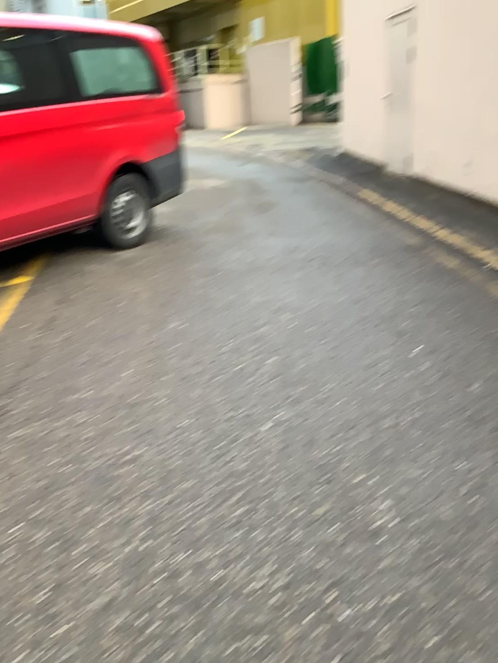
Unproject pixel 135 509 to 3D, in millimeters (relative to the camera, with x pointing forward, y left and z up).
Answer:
(2409, 390, -611)

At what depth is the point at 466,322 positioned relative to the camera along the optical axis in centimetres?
433

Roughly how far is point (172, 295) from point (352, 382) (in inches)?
76.0

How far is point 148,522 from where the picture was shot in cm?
233

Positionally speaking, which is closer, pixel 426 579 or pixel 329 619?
pixel 329 619

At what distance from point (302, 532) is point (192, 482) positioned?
50cm

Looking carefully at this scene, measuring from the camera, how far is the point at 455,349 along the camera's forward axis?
3.89 m

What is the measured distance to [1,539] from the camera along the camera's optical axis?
7.35 ft

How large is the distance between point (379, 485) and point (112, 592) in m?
1.03

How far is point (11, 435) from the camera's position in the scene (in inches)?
116

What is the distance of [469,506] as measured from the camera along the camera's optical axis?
2379mm

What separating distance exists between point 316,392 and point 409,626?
158 centimetres

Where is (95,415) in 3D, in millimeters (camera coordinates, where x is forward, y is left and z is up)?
(3120, 680, -374)

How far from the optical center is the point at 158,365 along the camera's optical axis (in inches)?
146

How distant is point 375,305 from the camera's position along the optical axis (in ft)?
15.4

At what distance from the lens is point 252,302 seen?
481 centimetres

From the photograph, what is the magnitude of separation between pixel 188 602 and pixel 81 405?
1.47 m

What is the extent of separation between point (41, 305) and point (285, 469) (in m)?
2.69

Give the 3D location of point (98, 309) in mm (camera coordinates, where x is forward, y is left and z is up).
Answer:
(4706, 998, 148)
